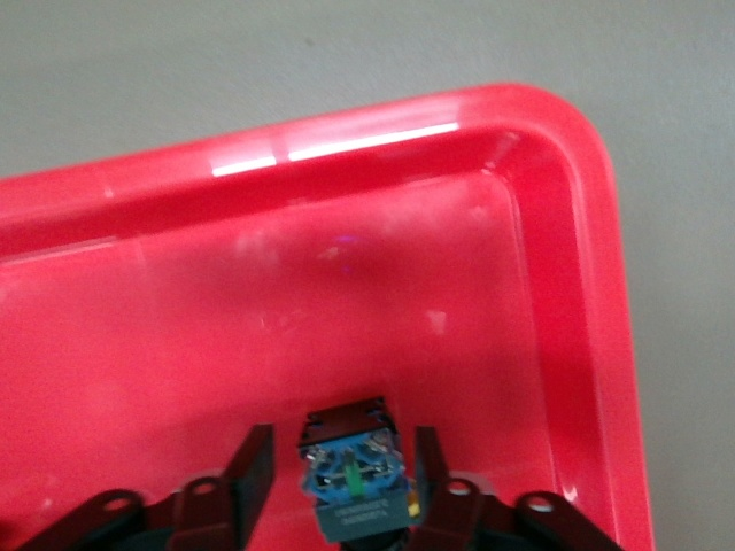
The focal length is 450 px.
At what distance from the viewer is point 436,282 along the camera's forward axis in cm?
17.4

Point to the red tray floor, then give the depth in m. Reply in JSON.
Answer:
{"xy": [173, 299], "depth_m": 0.172}

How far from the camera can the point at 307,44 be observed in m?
0.16

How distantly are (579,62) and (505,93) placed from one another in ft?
0.17

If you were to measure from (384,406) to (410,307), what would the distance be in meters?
0.04

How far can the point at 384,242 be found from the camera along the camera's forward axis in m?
0.17

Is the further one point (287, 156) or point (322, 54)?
point (322, 54)

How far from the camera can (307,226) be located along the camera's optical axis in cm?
16.9

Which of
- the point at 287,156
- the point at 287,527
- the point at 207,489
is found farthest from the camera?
the point at 287,527

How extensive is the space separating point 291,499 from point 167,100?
165 mm

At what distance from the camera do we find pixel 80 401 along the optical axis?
176 millimetres

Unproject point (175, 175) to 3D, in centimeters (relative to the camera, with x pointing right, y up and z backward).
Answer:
(-6.1, 3.3, -13.9)

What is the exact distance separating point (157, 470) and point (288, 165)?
136mm

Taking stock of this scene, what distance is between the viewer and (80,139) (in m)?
0.16

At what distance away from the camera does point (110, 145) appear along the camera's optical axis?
0.16 m

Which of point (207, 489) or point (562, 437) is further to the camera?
point (562, 437)

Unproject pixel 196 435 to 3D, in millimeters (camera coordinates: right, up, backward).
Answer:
(-71, -63, -180)

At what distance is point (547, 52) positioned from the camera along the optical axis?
165 mm
